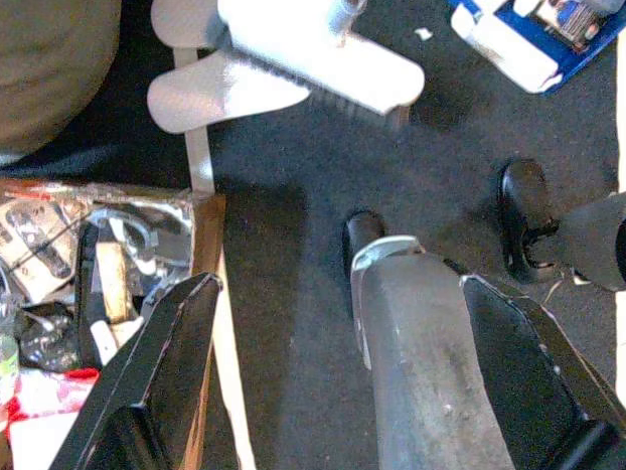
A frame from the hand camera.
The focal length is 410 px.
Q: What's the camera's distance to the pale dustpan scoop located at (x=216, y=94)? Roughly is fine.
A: 59 centimeters.
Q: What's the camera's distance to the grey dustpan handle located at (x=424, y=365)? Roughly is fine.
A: 15 centimeters.
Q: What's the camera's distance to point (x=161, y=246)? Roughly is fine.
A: 55 centimeters.
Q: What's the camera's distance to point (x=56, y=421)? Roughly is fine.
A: 54 centimeters.
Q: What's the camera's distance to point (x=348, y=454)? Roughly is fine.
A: 69 centimeters.
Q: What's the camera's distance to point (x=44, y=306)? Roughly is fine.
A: 54 centimeters.
